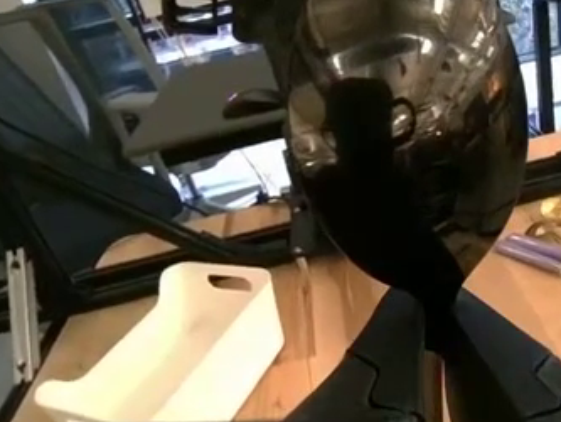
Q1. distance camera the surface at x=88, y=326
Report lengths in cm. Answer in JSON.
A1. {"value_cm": 71.9}

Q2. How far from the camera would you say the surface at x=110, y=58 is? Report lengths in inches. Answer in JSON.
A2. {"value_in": 82.4}

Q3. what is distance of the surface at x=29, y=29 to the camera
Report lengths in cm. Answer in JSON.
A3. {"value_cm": 197.9}

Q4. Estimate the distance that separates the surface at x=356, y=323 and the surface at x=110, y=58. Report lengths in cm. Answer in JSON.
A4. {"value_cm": 178.4}

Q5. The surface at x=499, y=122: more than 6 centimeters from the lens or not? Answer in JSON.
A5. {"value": true}

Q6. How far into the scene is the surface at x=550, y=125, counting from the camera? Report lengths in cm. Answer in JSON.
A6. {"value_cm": 261.0}

